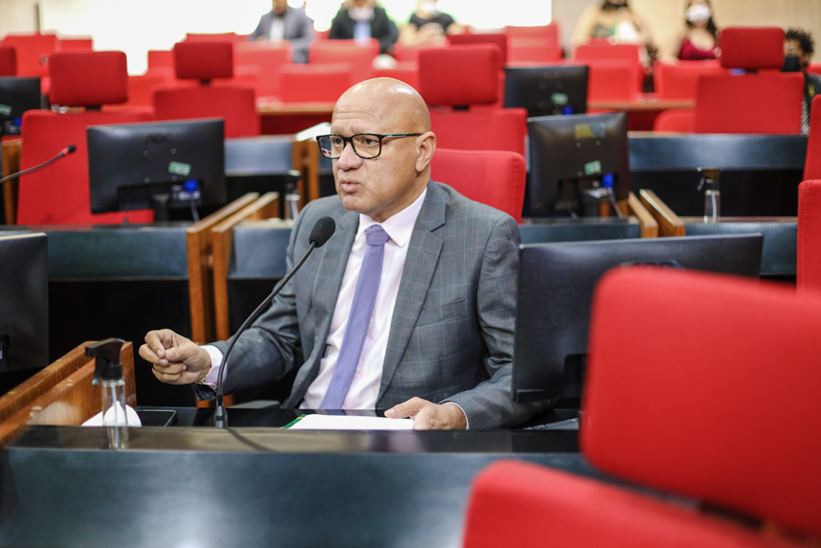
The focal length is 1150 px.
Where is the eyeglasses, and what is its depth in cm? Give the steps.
Location: (356, 144)
Edge pixels: (319, 147), (421, 134)
Apparent size = sqrt((421 - 319)^2 + (147 - 134)^2) = 103 px
Physical size: about 19.3 cm
Distance = focal length * physical size / apparent size = 1150 * 19.3 / 103 = 215.5 cm
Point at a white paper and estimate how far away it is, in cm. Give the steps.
Location: (351, 423)
Edge pixels: (291, 426), (412, 423)
Apparent size = sqrt((412 - 291)^2 + (426 - 423)^2) = 121 px
Physical size: about 19.8 cm
Distance = focal length * physical size / apparent size = 1150 * 19.8 / 121 = 188.2 cm
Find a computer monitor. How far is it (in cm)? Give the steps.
Location: (574, 291)
Edge pixels: (515, 343), (759, 234)
Apparent size = sqrt((759 - 515)^2 + (343 - 234)^2) = 267 px
Physical size: about 38.0 cm
Distance = focal length * physical size / apparent size = 1150 * 38.0 / 267 = 163.7 cm
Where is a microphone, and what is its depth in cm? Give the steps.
Location: (315, 241)
Edge pixels: (213, 424), (327, 217)
Apparent size = sqrt((327 - 213)^2 + (424 - 217)^2) = 236 px
Physical size: about 41.3 cm
Distance = focal length * physical size / apparent size = 1150 * 41.3 / 236 = 201.2 cm
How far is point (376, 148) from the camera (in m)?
2.16
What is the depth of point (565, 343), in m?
1.65
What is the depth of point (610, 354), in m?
1.24
